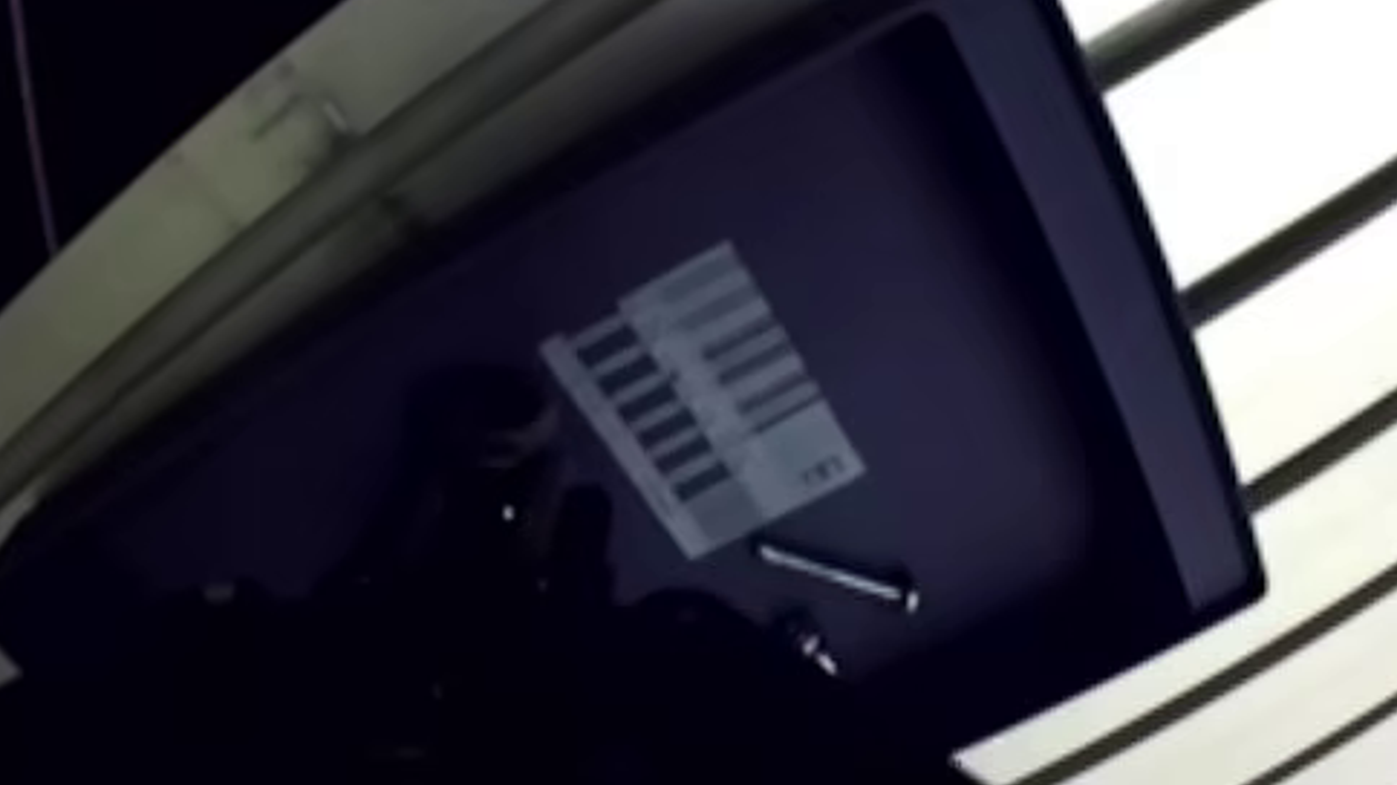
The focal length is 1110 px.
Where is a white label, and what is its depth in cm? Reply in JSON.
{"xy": [699, 399], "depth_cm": 18.4}
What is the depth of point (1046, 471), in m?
0.194
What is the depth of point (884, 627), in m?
0.209
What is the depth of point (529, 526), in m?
0.157
